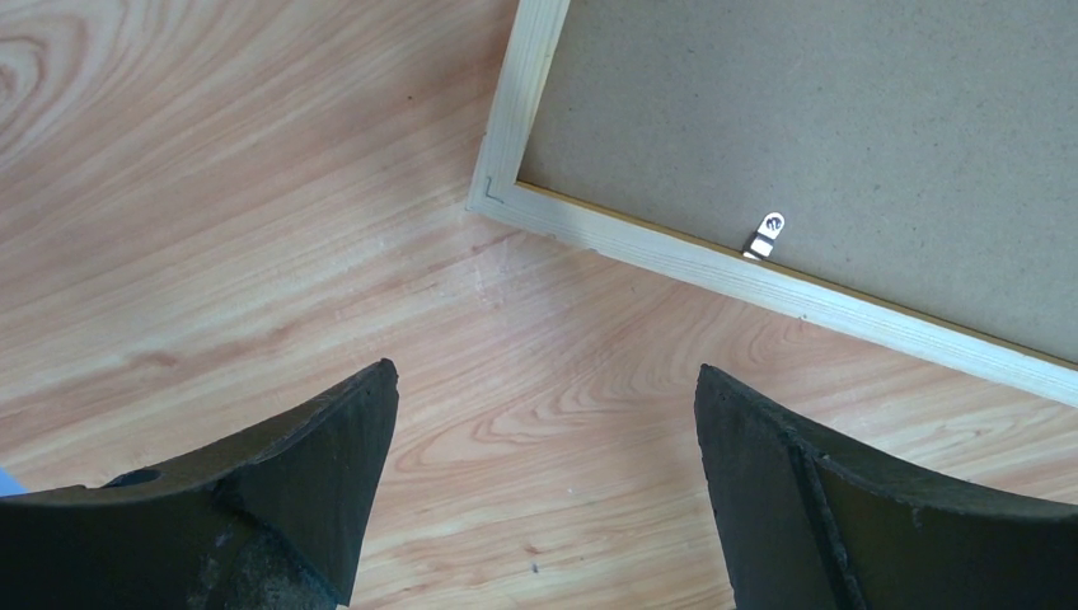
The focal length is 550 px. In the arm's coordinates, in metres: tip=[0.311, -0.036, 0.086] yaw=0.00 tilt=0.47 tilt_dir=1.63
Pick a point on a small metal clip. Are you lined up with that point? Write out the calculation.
Small metal clip: at (762, 242)
Where the gripper would land: (550, 274)
Offset right in the picture ≈ 0.078 m
Offset up in the picture ≈ 0.018 m
Picture right, in the arm's axes = (cos(yaw), sin(yaw)) = (cos(0.00), sin(0.00)) = (1.000, 0.000)
Picture up, in the arm's axes = (-sin(yaw), cos(yaw)) = (0.000, 1.000)
Move = offset right * picture right + offset up * picture up = 0.078 * (1.000, 0.000) + 0.018 * (0.000, 1.000) = (0.078, 0.018) m
Goal = tip + move = (0.311, -0.036) + (0.078, 0.018) = (0.389, -0.018) m
Distance to move = sqrt(0.078^2 + 0.018^2) = 0.080 m
Lined up (within 0.02 m)? 0.080 >= 0.02, so no
